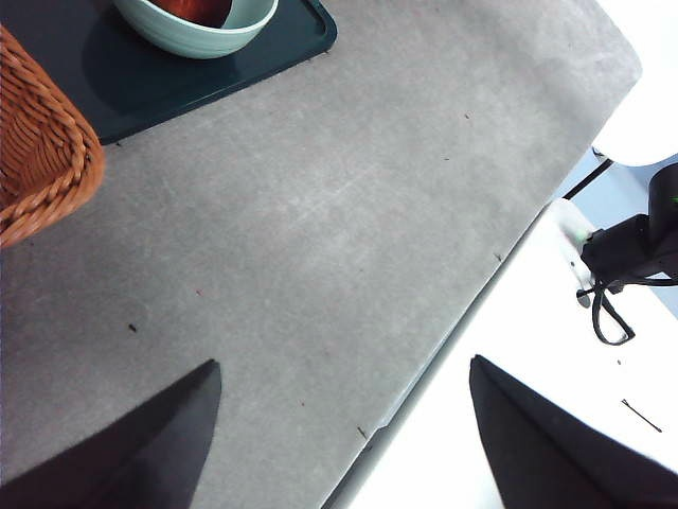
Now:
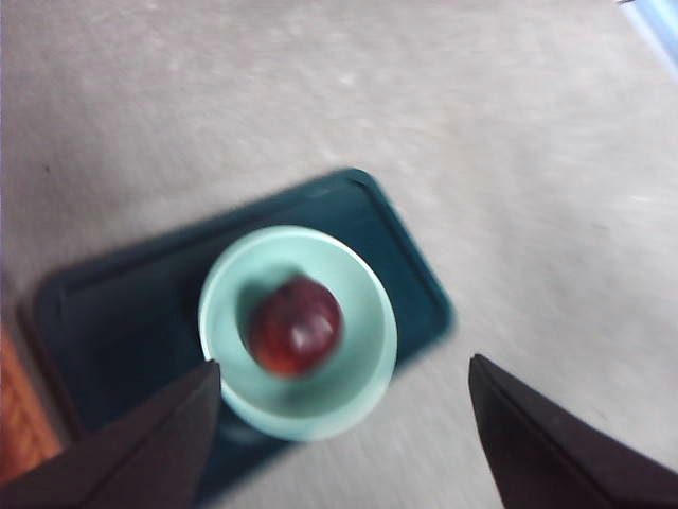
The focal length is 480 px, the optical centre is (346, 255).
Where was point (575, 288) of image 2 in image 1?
[440, 30]
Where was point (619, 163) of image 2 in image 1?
out of view
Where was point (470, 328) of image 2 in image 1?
[354, 44]
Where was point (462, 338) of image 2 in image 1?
[348, 51]
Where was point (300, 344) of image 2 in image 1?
out of view
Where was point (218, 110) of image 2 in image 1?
out of view
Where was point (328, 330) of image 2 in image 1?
out of view
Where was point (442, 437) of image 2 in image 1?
[341, 116]
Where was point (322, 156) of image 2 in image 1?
out of view
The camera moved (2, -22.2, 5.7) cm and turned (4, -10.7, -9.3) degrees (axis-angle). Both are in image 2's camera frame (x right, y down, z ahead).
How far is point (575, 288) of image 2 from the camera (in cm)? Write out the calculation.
Same point in image 1: (440, 30)
Lens distortion: small
With the camera's turn undone = (440, 30) rotated by (-4, 10.7, 9.3) degrees = (568, 83)
Disparity in y = 83 − 288 = -205 px
Pixels from centre = 83 − 255 = -172 px
Depth = (focal length × move down − pixels from centre × move ahead) ÷ disparity = (480 × (-22.2) − (-172) × 5.7) ÷ (-205) = (-10656 − (-980.4)) ÷ (-205) = -9675.6 ÷ (-205) = 47.2 cm
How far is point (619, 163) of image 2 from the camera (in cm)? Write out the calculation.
Same point in image 1: out of view, so can't triangulate
Estimated depth ≈ 57.9 cm
